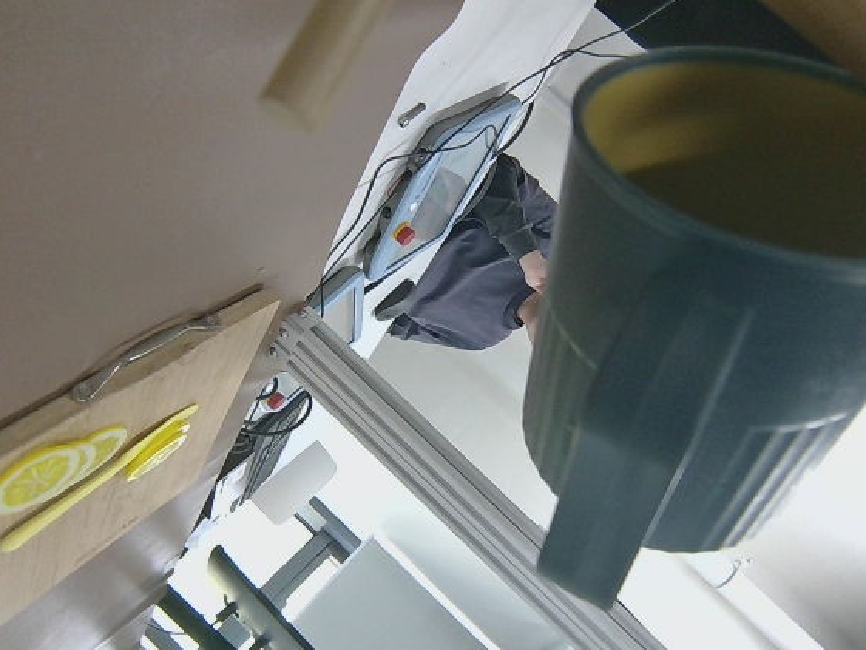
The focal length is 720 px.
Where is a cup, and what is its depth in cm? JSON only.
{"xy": [732, 303], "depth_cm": 12.3}
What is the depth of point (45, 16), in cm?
24.1
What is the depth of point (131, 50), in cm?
28.3
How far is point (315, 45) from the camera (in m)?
0.105
